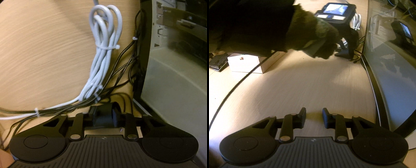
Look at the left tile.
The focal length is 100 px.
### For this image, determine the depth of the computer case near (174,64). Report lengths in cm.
9.7 centimetres, roughly.

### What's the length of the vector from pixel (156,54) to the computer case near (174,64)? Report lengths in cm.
Roughly 3.0 centimetres.

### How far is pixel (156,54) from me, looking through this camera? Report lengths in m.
Pixel (156,54) sits about 0.115 metres away.

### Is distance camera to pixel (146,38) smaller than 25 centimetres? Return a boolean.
True

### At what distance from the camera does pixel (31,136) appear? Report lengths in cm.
Somewhere near 4.8 centimetres.

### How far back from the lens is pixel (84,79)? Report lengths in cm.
Looks like 20.1 centimetres.

